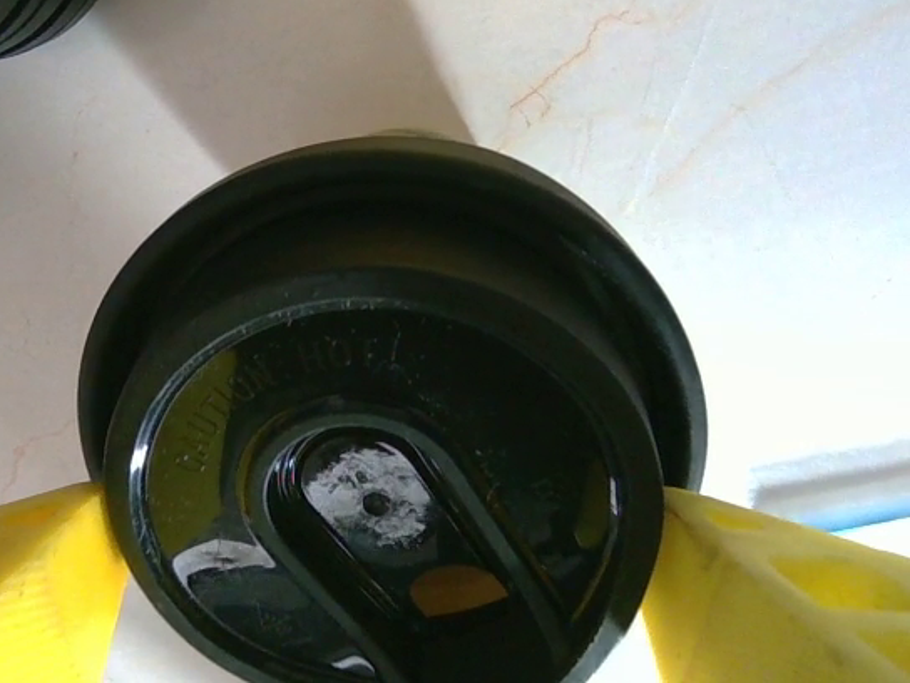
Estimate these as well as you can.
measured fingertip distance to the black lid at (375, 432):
1.7cm
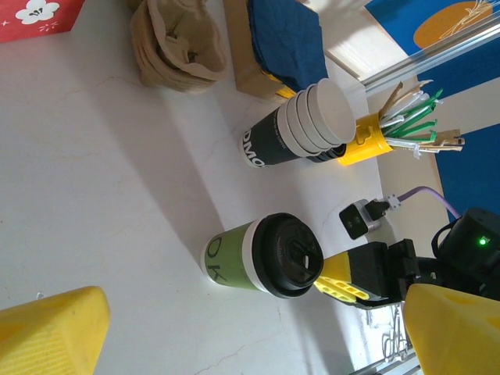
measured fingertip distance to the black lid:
21.8cm
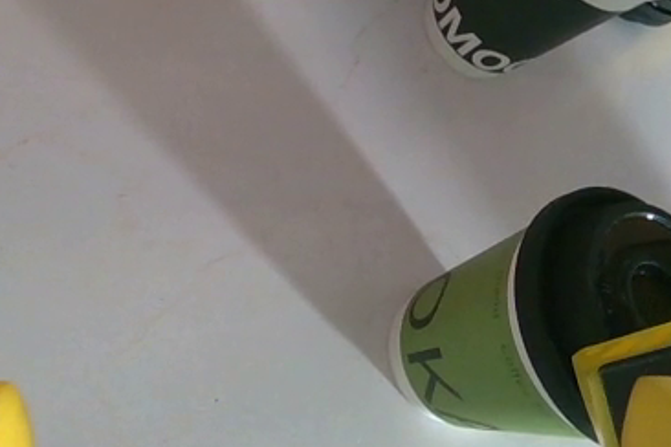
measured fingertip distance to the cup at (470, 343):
17.1cm
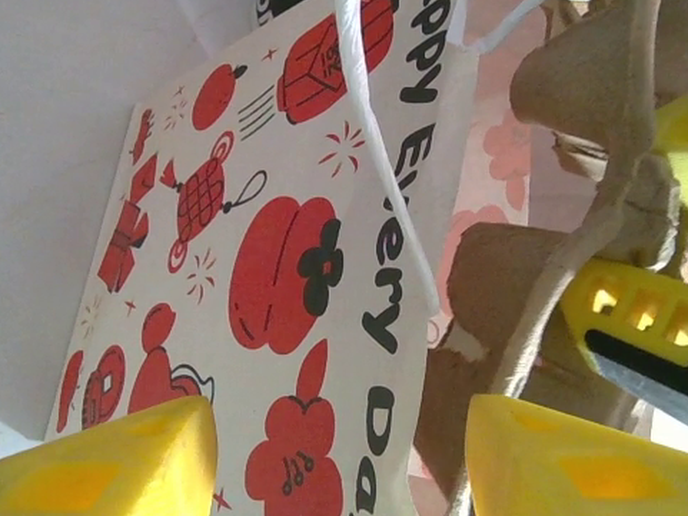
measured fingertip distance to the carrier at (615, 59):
11.0cm
